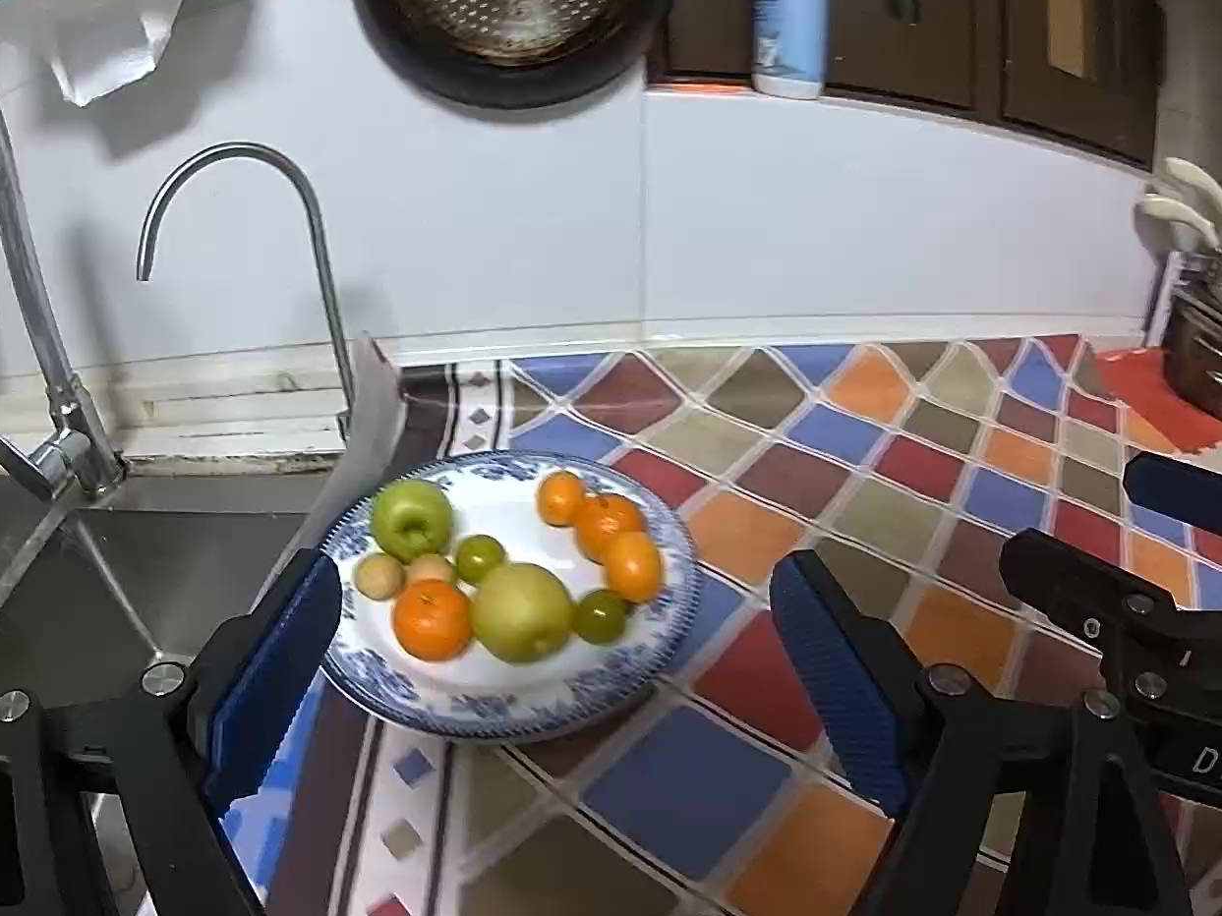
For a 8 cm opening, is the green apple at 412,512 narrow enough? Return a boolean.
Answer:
true
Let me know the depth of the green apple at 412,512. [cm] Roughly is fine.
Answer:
32 cm, roughly.
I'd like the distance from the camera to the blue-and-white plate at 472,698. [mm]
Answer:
The camera is 253 mm from the blue-and-white plate at 472,698.
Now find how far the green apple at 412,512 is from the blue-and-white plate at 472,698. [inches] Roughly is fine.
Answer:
4 in or so.
